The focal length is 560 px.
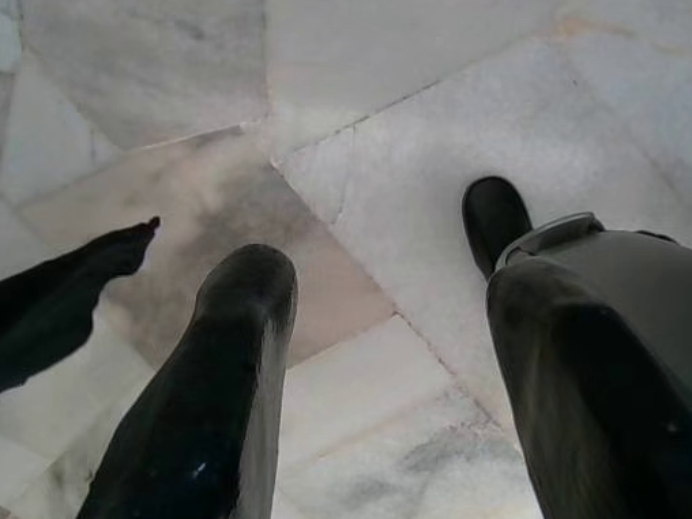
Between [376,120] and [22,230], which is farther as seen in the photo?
[22,230]

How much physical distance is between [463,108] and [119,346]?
520 millimetres

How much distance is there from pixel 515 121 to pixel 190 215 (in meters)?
0.392

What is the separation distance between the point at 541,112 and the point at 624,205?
0.138 meters

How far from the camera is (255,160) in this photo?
25.16 inches

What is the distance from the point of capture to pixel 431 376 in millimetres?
664

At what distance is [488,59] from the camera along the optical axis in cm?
58.6

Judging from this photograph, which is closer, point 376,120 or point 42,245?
point 376,120

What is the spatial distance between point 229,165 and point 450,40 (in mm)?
285

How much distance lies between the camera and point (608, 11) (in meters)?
0.562

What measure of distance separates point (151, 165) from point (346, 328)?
0.998ft

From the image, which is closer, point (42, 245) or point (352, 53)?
point (352, 53)

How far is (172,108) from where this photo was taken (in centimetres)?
63.9

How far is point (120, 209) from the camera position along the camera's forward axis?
2.215 feet

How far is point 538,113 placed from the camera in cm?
59.2

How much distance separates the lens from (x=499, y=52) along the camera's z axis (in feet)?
1.915

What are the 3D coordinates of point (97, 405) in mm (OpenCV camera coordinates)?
(-330, 194, 736)

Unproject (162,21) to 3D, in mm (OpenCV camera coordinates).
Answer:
(-206, -269, 617)

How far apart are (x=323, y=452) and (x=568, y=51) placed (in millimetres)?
557

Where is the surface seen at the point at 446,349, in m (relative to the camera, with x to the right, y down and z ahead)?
(0.119, 0.106, 0.654)

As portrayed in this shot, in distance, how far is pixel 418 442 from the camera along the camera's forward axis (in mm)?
688
